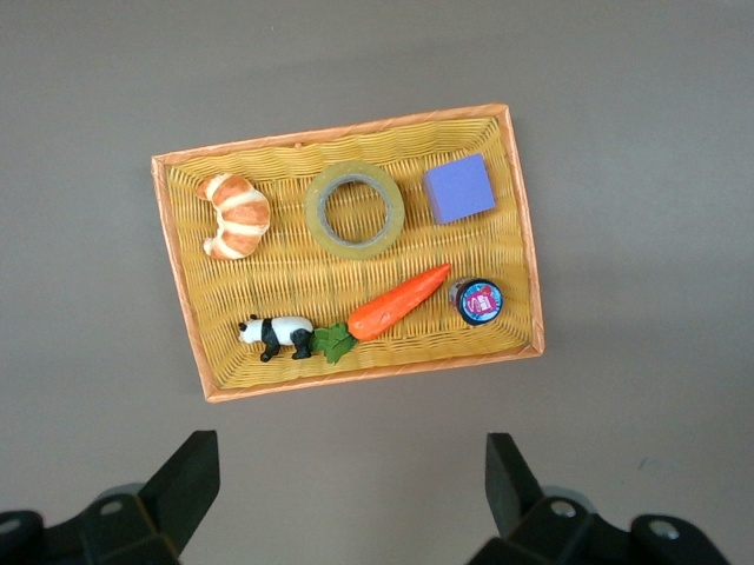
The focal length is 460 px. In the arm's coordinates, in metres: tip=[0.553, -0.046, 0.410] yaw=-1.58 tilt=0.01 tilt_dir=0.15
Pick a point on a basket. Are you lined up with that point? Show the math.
Basket: at (291, 277)
Going straight down, the gripper lands at: (373, 315)
Gap right in the image ≈ -0.101 m
Gap up in the image ≈ 0.045 m
Image right, in the arm's axes = (cos(yaw), sin(yaw)) = (cos(-1.58), sin(-1.58)) = (-0.009, -1.000)
Image up, in the arm's axes = (-sin(yaw), cos(yaw)) = (1.000, -0.009)
Move = gap right · image right + gap up · image up = -0.101 · (-0.009, -1.000) + 0.045 · (1.000, -0.009) = (0.046, 0.101) m
New position = tip + move = (0.553, -0.046) + (0.046, 0.101) = (0.599, 0.055) m
Distance to move = √(0.046² + 0.101²) = 0.111 m
Lined up (within 0.02 m)? 0.111 ≥ 0.02, so no
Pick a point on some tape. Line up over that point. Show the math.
Tape: at (349, 171)
Going straight down, the gripper lands at: (373, 315)
Gap right in the image ≈ -0.023 m
Gap up in the image ≈ 0.165 m
Image right, in the arm's axes = (cos(yaw), sin(yaw)) = (cos(-1.58), sin(-1.58)) = (-0.009, -1.000)
Image up, in the arm's axes = (-sin(yaw), cos(yaw)) = (1.000, -0.009)
Move = gap right · image right + gap up · image up = -0.023 · (-0.009, -1.000) + 0.165 · (1.000, -0.009) = (0.165, 0.022) m
New position = tip + move = (0.553, -0.046) + (0.165, 0.022) = (0.718, -0.024) m
Distance to move = √(0.165² + 0.022²) = 0.166 m
Lined up to begin with (within 0.02 m)? 0.166 ≥ 0.02, so no
